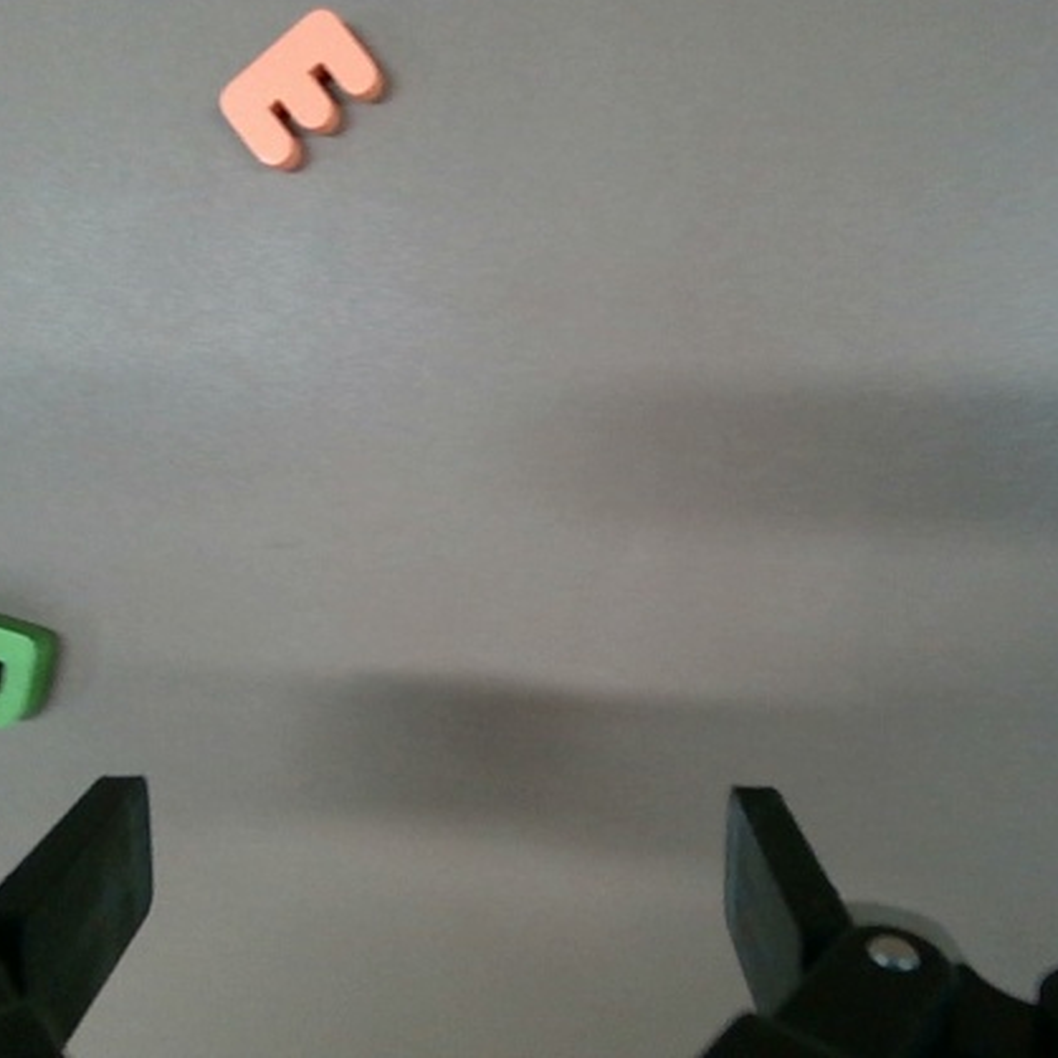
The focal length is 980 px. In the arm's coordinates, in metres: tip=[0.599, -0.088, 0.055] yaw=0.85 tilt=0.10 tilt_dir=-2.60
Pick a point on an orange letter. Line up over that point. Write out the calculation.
Orange letter: at (282, 84)
Spot straight below the gripper: (482, 717)
Error right in the picture ≈ -0.038 m
Error up in the picture ≈ 0.141 m
Picture right, in the arm's axes = (cos(yaw), sin(yaw)) = (cos(0.85), sin(0.85)) = (0.660, 0.751)
Picture up, in the arm's axes = (-sin(yaw), cos(yaw)) = (-0.751, 0.660)
Move = error right × picture right + error up × picture up = -0.038 × (0.660, 0.751) + 0.141 × (-0.751, 0.660) = (-0.131, 0.065) m
Goal = tip + move = (0.599, -0.088) + (-0.131, 0.065) = (0.468, -0.023) m
Length of the move = √((-0.131)² + 0.065²) = 0.146 m
Lined up to begin with (within 0.02 m)? 0.146 ≥ 0.02, so no
